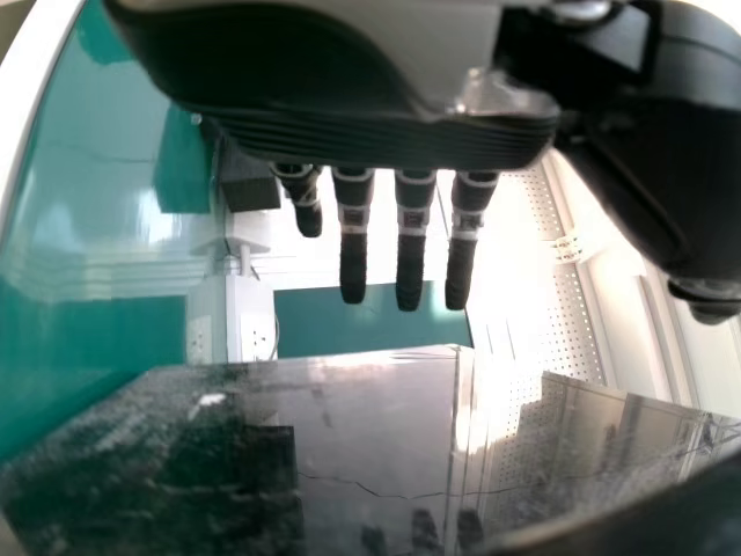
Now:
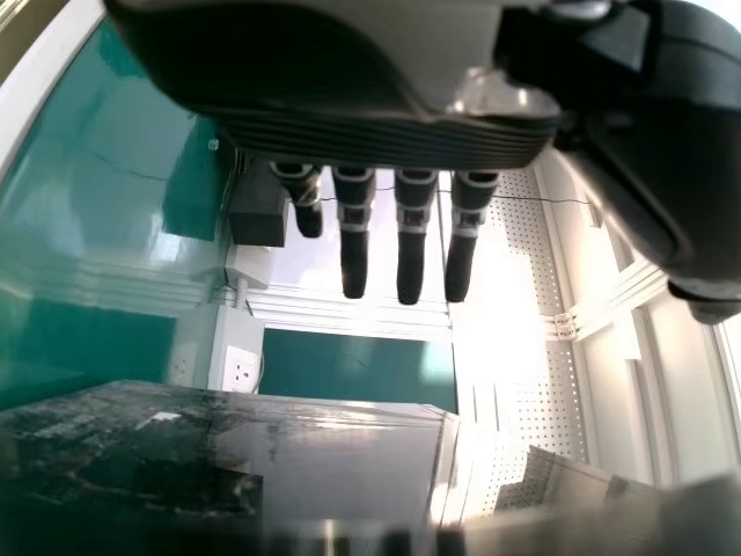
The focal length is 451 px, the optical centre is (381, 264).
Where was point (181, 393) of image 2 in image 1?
[215, 371]
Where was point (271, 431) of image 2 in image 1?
[319, 396]
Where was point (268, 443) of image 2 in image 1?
[321, 409]
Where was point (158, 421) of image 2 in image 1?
[206, 406]
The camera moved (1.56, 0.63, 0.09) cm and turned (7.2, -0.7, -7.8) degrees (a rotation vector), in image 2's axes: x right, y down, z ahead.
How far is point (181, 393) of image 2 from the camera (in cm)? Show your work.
Same point in image 1: (215, 371)
Lens distortion: too large to triangulate
Estimated depth ~ 28.7 cm
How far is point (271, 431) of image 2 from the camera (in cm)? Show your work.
Same point in image 1: (319, 396)
Lens distortion: too large to triangulate
Estimated depth ~ 21.1 cm
